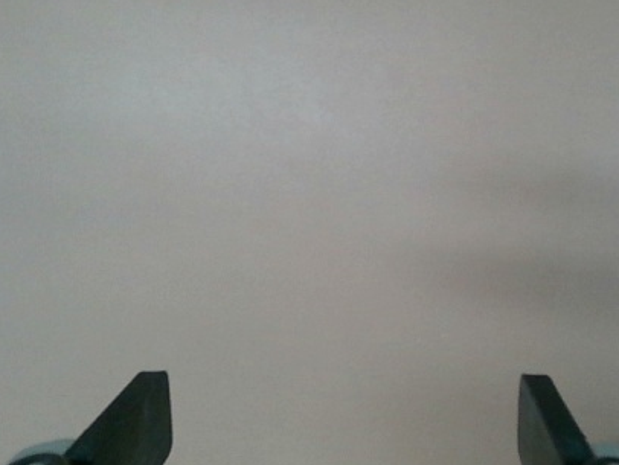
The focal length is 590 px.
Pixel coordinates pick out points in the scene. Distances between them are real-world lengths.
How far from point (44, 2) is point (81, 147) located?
15.0cm

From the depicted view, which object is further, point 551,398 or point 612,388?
point 612,388

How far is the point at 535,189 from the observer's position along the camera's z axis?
0.54 metres

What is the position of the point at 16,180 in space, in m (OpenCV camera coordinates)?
(-0.301, -0.055, 0.646)

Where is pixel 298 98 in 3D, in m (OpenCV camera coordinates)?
(-0.010, -0.131, 0.574)

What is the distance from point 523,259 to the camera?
1.810ft

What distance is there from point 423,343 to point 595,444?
0.19 meters

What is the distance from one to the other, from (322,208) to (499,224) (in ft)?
0.57

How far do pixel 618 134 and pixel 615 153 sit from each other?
1.7 centimetres

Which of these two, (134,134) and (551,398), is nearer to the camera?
(551,398)

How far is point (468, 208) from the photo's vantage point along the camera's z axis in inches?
21.87

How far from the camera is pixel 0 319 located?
0.67 m

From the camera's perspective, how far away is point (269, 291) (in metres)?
0.61

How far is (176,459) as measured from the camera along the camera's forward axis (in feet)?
2.15

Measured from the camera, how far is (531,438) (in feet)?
0.44

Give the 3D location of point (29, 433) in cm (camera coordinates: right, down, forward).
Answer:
(-29.5, 21.3, 68.5)

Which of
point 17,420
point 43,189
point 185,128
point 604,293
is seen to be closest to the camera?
point 604,293

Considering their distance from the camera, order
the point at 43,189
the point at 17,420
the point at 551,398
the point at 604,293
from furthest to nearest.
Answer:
1. the point at 17,420
2. the point at 43,189
3. the point at 604,293
4. the point at 551,398

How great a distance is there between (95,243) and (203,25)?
24.9cm

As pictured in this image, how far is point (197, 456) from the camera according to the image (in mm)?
650

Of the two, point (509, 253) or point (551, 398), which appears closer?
point (551, 398)

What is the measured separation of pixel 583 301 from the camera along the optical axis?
1.790 feet

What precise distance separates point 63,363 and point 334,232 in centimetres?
32.3
